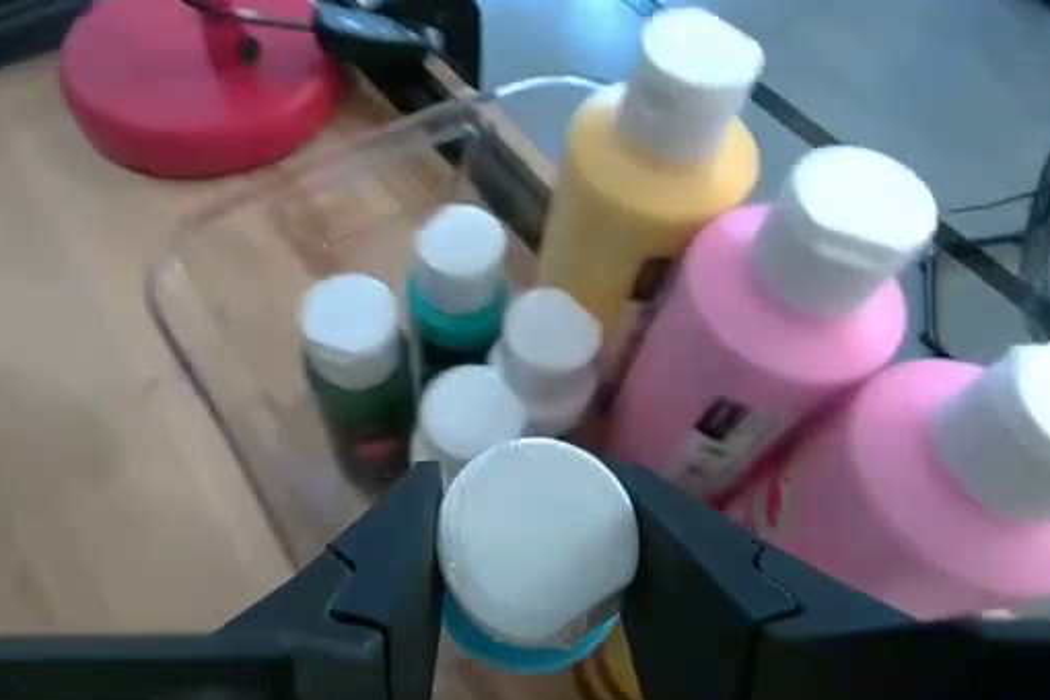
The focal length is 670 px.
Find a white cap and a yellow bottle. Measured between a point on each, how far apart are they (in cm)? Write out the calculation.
White cap: pixel (851, 219), depth: about 12.1 cm
Yellow bottle: pixel (663, 165), depth: about 15.8 cm
Offset across the image: about 3.1 cm
Depth offset = 15.8 - 12.1 = 3.7 cm
Distance = sqrt(offset across the image^2 + depth offset^2) = sqrt(3.1^2 + 3.7^2) = 4.8 cm
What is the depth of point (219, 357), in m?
0.291
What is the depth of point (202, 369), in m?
0.288
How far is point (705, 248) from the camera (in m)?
0.151
